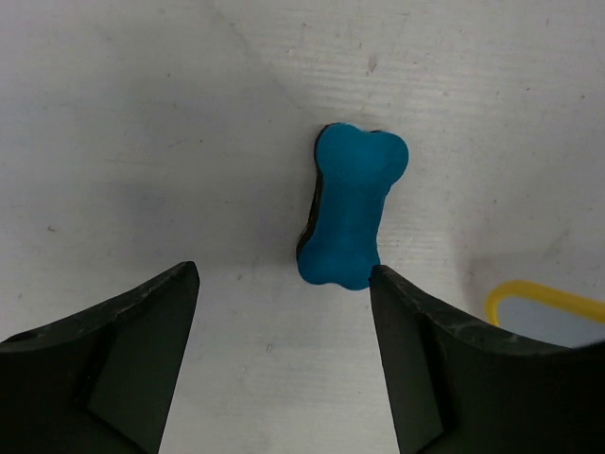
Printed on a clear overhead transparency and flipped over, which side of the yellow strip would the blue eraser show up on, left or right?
right
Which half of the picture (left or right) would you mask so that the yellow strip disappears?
right
